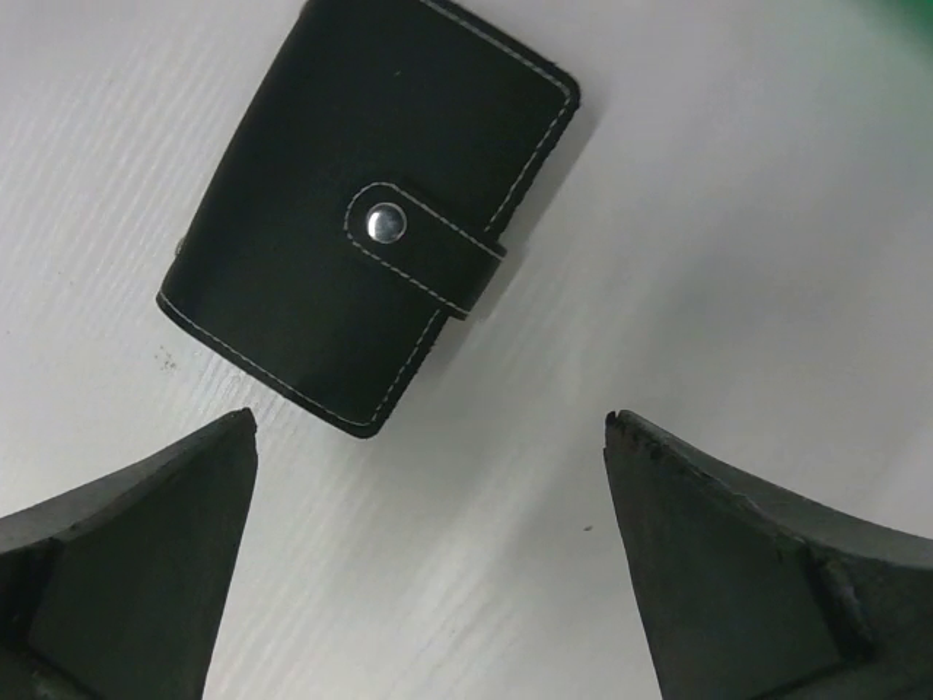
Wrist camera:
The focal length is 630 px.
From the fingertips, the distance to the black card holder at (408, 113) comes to seventy-six millimetres.
